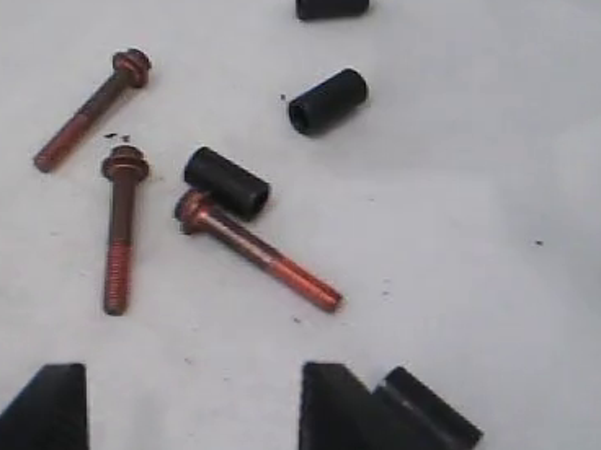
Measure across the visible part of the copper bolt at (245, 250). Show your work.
Real size ≈ 7.0 cm
Opposite edges: (180, 202), (328, 312)
Apparent size = sqrt((328 - 180)^2 + (312 - 202)^2) = 184 px
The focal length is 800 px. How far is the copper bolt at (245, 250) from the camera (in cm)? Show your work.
Depth = focal length * real size / apparent size = 800 * 7.0 / 184 = 30.4 cm
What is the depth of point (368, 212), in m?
0.33
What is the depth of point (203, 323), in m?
0.30
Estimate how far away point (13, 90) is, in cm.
37.5
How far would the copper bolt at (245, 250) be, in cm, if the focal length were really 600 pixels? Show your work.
Depth = focal length * real size / apparent size = 600 * 7.0 / 184 = 22.8 cm
